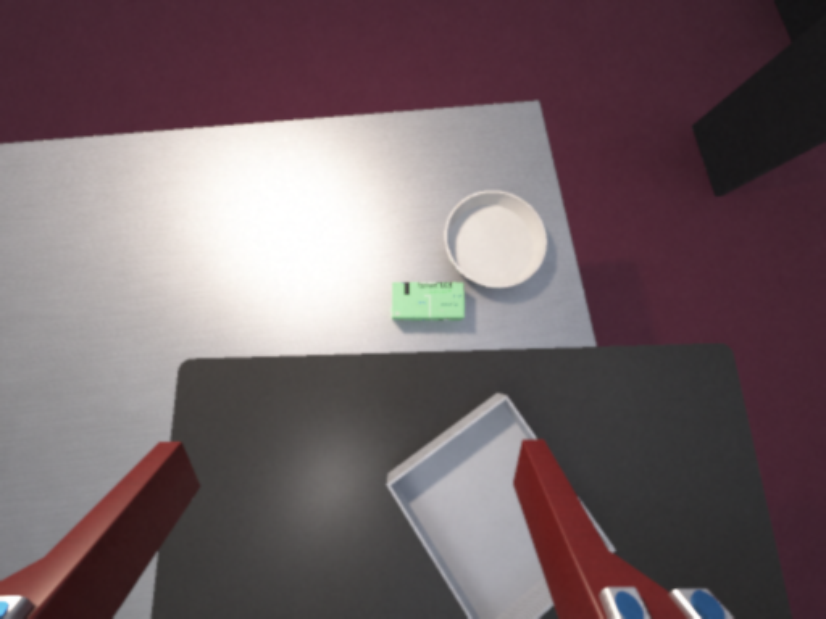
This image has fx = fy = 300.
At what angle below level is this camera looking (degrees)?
79°.
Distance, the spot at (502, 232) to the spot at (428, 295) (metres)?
0.132 m.
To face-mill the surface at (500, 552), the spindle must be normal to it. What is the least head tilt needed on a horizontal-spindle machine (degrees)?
90°.
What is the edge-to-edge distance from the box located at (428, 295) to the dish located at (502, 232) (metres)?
0.008 m.
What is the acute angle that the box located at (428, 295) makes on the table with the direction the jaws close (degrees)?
0°.
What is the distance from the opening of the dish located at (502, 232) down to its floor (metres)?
0.019 m.
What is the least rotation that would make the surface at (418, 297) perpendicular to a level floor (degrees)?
90°.
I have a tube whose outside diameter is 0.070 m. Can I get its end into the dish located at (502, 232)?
Yes.
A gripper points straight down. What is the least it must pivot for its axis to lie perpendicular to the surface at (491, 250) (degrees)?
0°.
